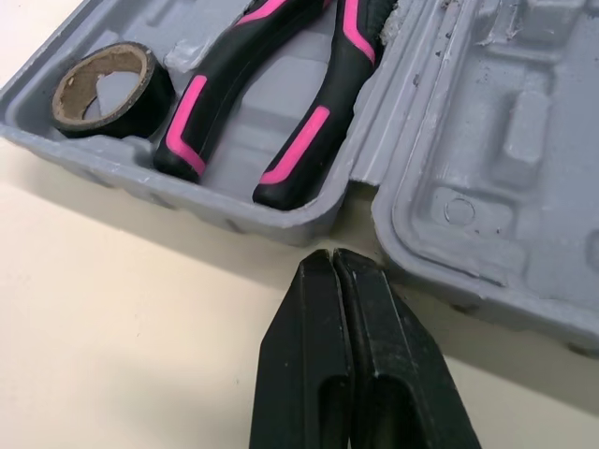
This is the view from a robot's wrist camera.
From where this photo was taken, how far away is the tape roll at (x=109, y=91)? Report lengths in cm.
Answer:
12.5
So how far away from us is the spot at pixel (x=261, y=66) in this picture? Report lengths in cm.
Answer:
12.5
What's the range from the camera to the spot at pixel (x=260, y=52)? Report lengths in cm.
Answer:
12.2
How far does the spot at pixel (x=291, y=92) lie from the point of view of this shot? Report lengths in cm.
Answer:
11.8
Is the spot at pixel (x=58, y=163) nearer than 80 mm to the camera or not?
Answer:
No.
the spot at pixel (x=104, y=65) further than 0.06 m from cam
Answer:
Yes.
